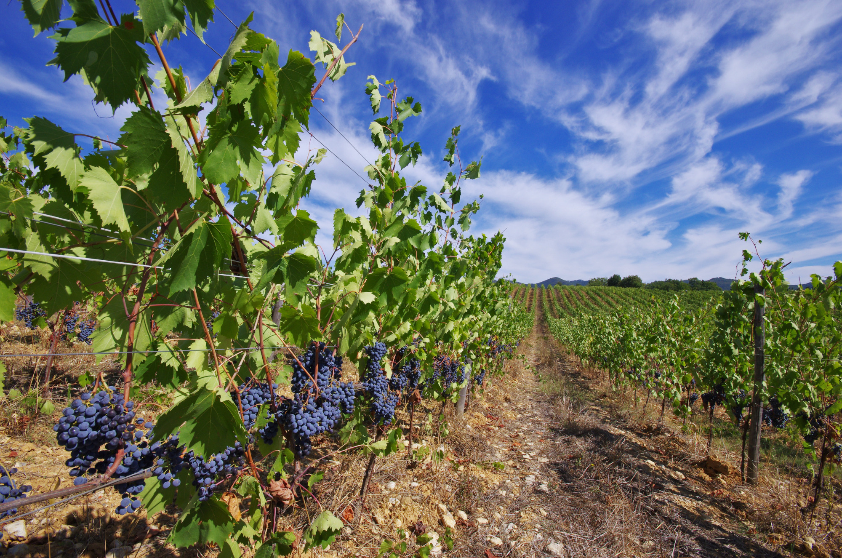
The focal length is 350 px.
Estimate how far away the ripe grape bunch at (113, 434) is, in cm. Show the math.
Opposite edges: (53, 426), (144, 486)
True span ≈ 20.6 cm
Apparent span = √((144 − 53)² + (486 − 426)²) = 109 px
Distance = focal length × true span / apparent span = 350 × 20.6 / 109 = 66.1 cm
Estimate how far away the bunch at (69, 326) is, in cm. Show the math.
Opposite edges: (71, 309), (64, 339)
True span ≈ 21.7 cm
Apparent span = √((71 − 64)² + (339 − 309)²) = 31 px
Distance = focal length × true span / apparent span = 350 × 21.7 / 31 = 245.0 cm
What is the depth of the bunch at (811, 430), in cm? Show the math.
Opposite edges: (812, 414), (812, 444)
True span ≈ 18.1 cm
Apparent span = 444 − 414 = 30 px
Distance = focal length × true span / apparent span = 350 × 18.1 / 30 = 211.2 cm
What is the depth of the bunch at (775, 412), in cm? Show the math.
Opposite edges: (775, 396), (775, 428)
True span ≈ 22.4 cm
Apparent span = 428 − 396 = 32 px
Distance = focal length × true span / apparent span = 350 × 22.4 / 32 = 245.0 cm
